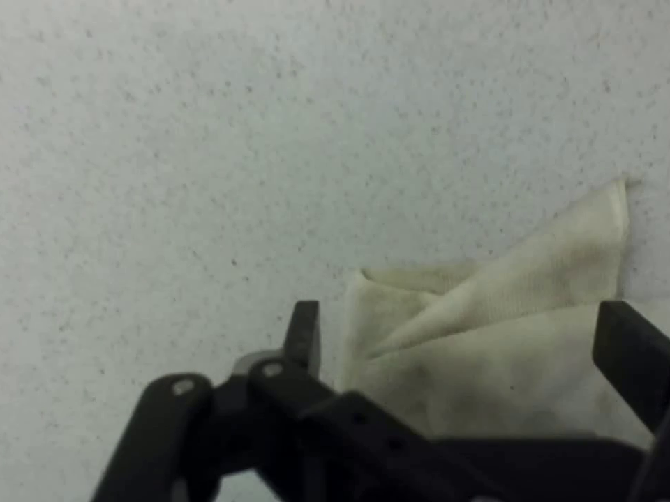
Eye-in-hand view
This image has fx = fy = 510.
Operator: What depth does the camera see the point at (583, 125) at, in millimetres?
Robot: Somewhere near 223 millimetres.
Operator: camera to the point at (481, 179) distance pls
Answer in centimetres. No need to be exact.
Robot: The depth is 23 centimetres.
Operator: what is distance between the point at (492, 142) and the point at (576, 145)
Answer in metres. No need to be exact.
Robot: I'd say 0.04 metres.
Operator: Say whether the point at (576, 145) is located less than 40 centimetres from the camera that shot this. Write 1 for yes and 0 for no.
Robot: 1
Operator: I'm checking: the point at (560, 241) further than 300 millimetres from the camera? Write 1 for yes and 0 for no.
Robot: 0
